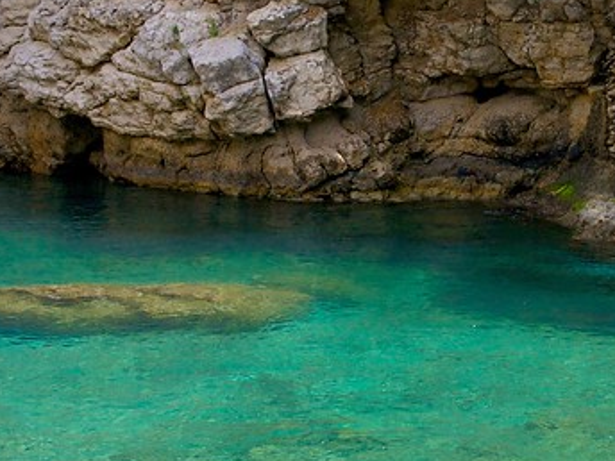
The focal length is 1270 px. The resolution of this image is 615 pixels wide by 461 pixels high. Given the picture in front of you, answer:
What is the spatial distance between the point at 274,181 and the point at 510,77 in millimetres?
4915

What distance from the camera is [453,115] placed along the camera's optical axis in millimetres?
24422

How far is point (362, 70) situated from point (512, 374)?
40.4ft

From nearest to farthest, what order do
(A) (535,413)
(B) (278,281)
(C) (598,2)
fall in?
1. (A) (535,413)
2. (B) (278,281)
3. (C) (598,2)

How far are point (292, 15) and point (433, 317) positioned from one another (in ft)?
31.5

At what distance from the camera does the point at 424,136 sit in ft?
80.0

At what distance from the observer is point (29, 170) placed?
1127 inches

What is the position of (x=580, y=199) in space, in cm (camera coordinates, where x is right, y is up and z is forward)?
(478, 54, 2204)

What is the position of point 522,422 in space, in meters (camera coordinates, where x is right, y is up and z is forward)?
(1.96, -1.74, 11.56)

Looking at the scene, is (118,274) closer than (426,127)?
Yes

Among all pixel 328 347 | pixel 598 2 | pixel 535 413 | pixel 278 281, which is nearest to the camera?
pixel 535 413

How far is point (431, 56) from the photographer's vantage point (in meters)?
24.5

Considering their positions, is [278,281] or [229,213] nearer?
[278,281]

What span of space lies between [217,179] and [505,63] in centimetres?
603

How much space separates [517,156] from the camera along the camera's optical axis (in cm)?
2372

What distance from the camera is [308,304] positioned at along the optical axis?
16.1 meters

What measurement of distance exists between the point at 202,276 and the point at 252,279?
753mm

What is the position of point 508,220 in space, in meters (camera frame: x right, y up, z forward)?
(3.46, 0.17, 21.71)

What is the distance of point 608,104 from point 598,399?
11.1 meters

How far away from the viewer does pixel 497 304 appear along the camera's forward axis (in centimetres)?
1600

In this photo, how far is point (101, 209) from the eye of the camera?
77.2 ft

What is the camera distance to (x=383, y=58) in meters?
24.6

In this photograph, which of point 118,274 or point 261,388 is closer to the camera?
point 261,388
